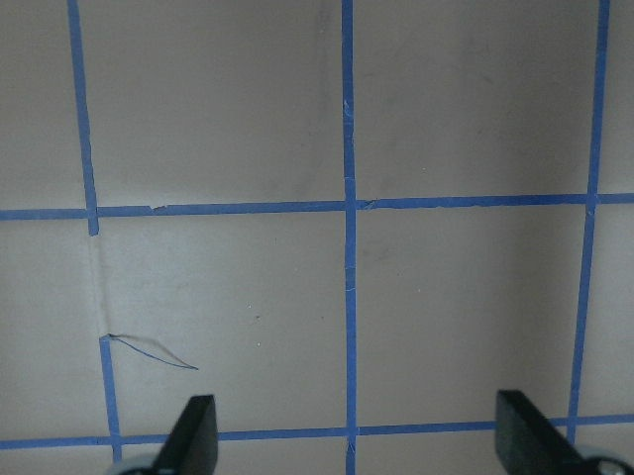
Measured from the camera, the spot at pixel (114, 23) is 15.8 inches away.
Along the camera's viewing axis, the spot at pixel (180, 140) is 16.7 inches out.
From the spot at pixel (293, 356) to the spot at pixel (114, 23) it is 13.9 inches.
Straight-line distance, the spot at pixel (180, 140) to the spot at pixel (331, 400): 11.9 inches.
